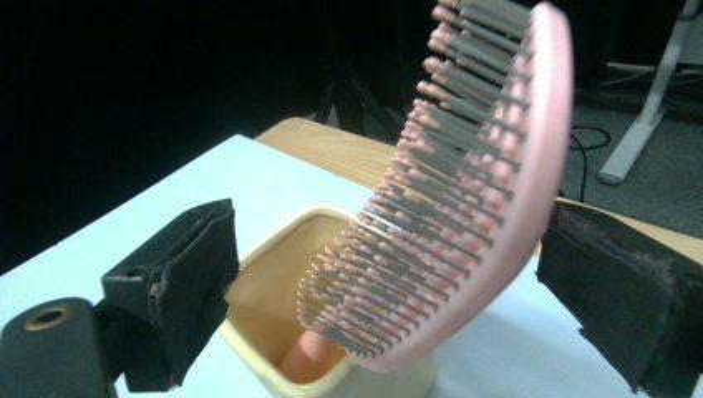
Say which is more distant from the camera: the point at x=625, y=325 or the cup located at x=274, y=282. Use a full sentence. Between the point at x=625, y=325 and the cup located at x=274, y=282, the one lying at greater depth is the cup located at x=274, y=282.
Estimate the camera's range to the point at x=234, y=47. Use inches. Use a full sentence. The point at x=234, y=47 sits 45.1 in from the camera.
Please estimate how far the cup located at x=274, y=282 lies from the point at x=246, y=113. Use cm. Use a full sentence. distance from the cup located at x=274, y=282 to the point at x=246, y=113 is roughly 116.9 cm
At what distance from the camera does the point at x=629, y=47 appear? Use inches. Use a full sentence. The z-distance from the camera to the point at x=629, y=47 is 59.0 in.
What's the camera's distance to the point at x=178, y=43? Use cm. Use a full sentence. The estimated depth of the point at x=178, y=43 from the camera is 102.2 cm.
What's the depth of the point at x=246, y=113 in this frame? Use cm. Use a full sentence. The point at x=246, y=113 lies at roughly 126.2 cm from the camera.
